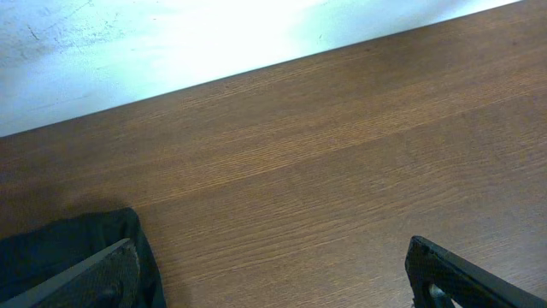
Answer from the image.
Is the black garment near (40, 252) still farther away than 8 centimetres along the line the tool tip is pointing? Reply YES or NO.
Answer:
YES
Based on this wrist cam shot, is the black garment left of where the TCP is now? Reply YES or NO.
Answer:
YES
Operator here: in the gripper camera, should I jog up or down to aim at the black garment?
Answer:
down
